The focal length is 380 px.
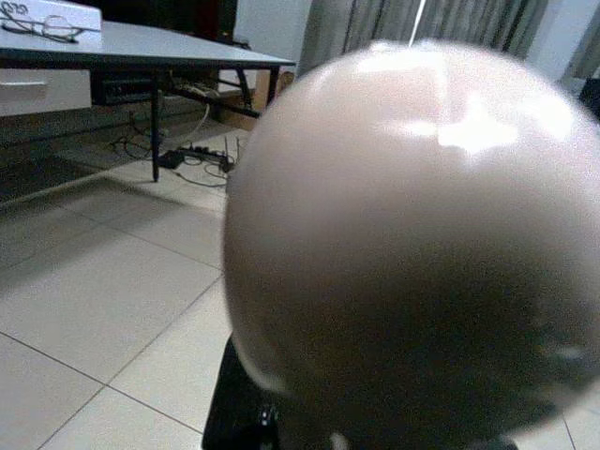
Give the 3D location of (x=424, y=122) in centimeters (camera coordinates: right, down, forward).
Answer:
(2.2, -1.9, 6.9)

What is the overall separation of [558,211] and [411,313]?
3.4 centimetres

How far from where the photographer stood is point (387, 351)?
0.223 feet

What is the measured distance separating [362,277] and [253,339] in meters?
0.037

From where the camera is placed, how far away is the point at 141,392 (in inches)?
31.68

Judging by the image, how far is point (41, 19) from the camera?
83.6 centimetres

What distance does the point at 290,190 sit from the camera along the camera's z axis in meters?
0.074

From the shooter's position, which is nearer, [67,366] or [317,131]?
[317,131]

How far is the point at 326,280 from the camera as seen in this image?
7.5 cm

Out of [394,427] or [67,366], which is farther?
[67,366]

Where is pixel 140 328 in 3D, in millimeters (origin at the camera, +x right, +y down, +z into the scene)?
(-402, 258, 942)

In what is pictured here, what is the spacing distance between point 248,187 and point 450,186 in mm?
42

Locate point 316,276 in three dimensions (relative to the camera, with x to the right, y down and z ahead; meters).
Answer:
(0.003, 0.010, 0.075)

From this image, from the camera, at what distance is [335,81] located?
3.21 inches

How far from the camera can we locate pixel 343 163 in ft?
0.227

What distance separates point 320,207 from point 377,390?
3.5 cm

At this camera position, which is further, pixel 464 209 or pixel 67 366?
pixel 67 366

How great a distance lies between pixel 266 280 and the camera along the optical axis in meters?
0.083

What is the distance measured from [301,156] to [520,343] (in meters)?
0.050

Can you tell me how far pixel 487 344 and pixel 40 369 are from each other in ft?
3.243

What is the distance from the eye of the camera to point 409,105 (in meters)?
0.069
